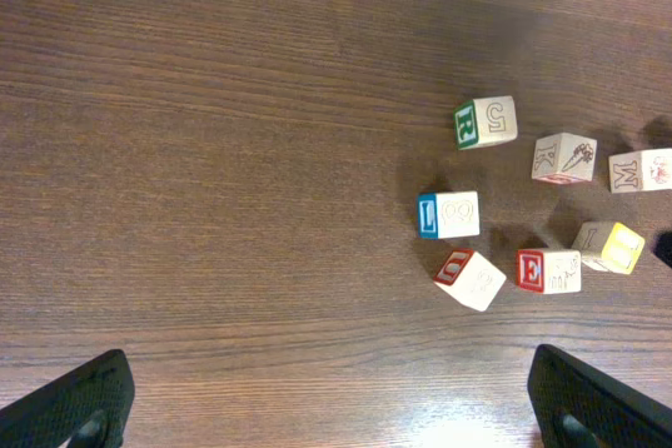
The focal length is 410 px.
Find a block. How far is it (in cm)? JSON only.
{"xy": [471, 279], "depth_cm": 27.4}
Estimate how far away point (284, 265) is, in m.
0.279
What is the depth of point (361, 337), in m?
0.290
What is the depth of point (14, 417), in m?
0.063
